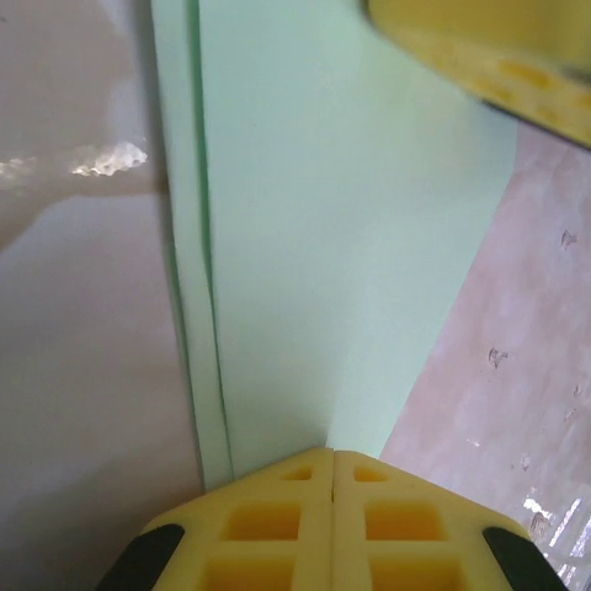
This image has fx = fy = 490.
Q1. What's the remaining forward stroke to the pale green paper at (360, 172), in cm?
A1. about 2.0 cm

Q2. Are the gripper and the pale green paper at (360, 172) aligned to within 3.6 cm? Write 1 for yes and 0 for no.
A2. 0

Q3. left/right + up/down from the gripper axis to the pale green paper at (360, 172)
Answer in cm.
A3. 0.5 cm to the right, 5.4 cm up

